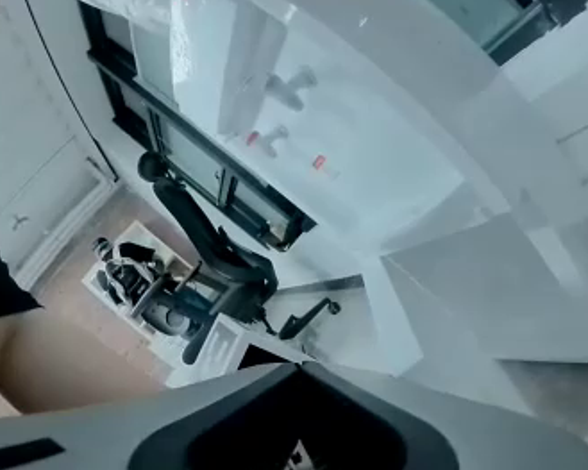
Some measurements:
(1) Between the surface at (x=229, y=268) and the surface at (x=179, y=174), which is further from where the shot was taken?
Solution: The surface at (x=179, y=174) is deeper.
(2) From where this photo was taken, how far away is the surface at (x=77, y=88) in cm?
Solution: 185.4 centimetres.
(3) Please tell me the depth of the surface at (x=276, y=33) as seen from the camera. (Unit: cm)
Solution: It's about 25.3 centimetres away.
